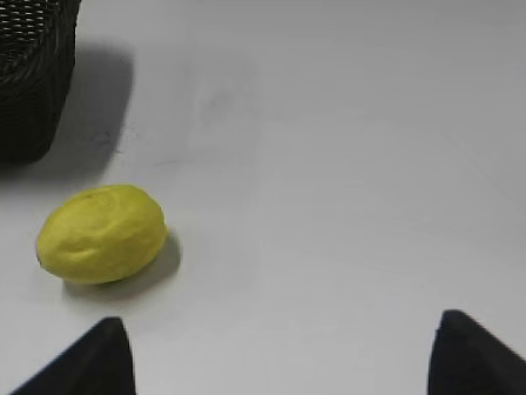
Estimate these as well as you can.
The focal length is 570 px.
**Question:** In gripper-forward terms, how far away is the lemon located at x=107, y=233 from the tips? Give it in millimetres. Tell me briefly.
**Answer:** Estimated 227 mm.

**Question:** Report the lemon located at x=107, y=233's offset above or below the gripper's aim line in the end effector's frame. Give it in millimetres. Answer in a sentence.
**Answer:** The gripper should go 68 mm down.

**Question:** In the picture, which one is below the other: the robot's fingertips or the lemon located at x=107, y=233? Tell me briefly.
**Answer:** In the picture, the robot's fingertips are below the lemon located at x=107, y=233.

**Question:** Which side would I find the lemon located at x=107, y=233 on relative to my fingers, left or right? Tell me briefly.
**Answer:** Left!

